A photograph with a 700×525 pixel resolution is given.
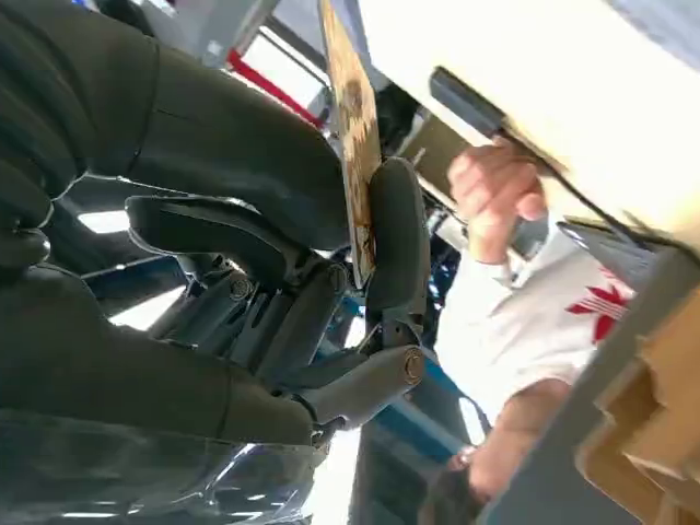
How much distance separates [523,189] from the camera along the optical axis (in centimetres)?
39.6

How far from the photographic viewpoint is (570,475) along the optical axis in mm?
306

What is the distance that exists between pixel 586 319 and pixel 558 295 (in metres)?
0.061

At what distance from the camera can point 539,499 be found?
0.304 meters

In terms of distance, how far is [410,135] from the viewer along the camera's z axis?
8.286ft

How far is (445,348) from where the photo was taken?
909 mm

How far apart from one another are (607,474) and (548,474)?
15.0 cm

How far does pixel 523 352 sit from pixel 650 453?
2.325 ft

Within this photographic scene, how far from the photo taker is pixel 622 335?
0.315 meters

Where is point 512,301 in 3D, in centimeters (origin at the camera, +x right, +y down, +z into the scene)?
(28.7, 6.9, 81.9)

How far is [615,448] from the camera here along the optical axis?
172 mm

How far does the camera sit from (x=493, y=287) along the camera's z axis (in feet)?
2.540

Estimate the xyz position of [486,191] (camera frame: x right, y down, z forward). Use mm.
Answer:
(118, -61, 405)

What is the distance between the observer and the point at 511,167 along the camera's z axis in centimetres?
39.8

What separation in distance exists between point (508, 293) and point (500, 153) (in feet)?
1.450

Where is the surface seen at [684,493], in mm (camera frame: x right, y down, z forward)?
(107, 74, 143)

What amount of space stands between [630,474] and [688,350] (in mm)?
54

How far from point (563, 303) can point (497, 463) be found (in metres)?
0.294
